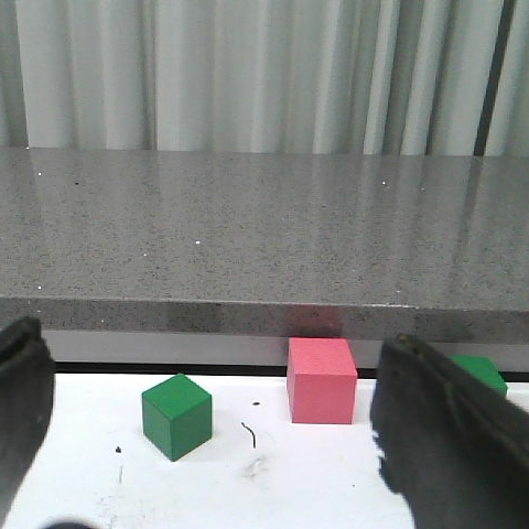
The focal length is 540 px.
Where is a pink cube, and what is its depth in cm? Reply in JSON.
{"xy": [323, 375], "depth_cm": 51.2}
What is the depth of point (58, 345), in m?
0.603
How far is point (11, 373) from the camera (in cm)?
8.8
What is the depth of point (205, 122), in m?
1.158
